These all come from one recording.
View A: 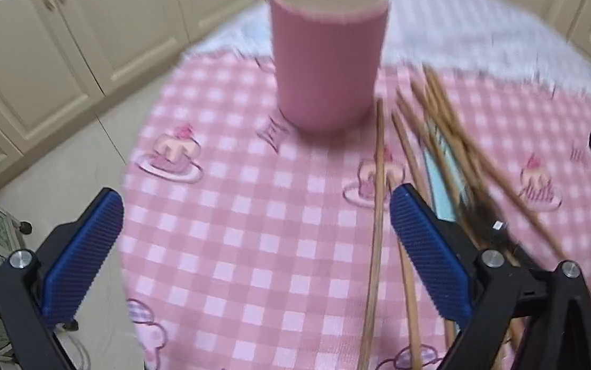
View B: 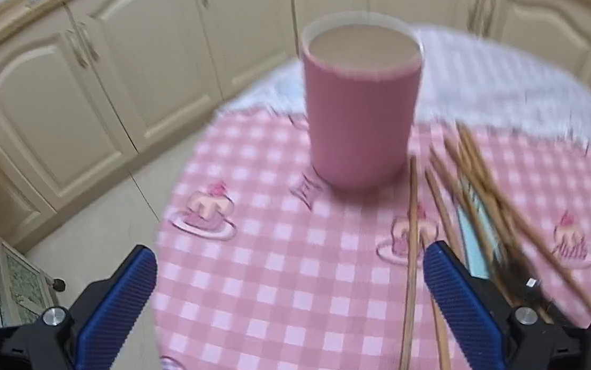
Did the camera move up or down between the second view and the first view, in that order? down
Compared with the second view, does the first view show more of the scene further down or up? down
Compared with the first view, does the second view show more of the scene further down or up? up
